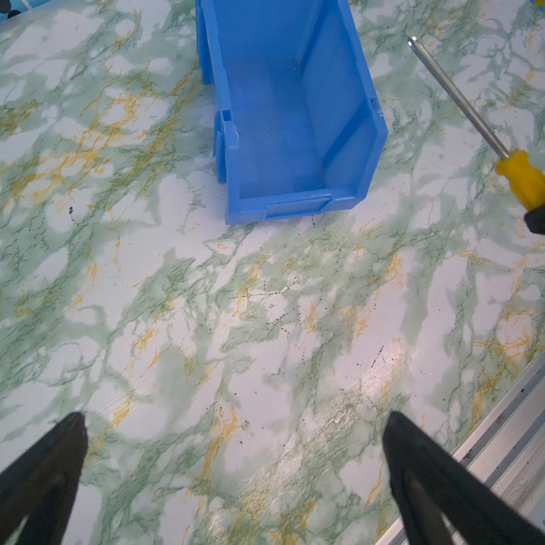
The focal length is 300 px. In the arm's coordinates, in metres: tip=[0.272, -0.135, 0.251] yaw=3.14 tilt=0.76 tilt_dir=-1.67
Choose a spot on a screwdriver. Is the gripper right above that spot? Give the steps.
Screwdriver: pixel (533, 190)
Going straight down, the gripper lands at: (206, 374)
Error right in the image ≈ 0.205 m
Error up in the image ≈ 0.113 m
Image right, in the arm's axes = (cos(yaw), sin(yaw)) = (cos(3.14), sin(3.14)) = (-1.000, 0.002)
Image up, in the arm's axes = (-sin(yaw), cos(yaw)) = (-0.002, -1.000)
Move = error right × image right + error up × image up = 0.205 × (-1.000, 0.002) + 0.113 × (-0.002, -1.000) = (-0.205, -0.113) m
Target = tip + move = (0.272, -0.135) + (-0.205, -0.113) = (0.067, -0.248) m
Distance to move = √((-0.205)² + (-0.113)²) = 0.234 m
Lined up (within 0.02 m)? 0.234 ≥ 0.02, so no
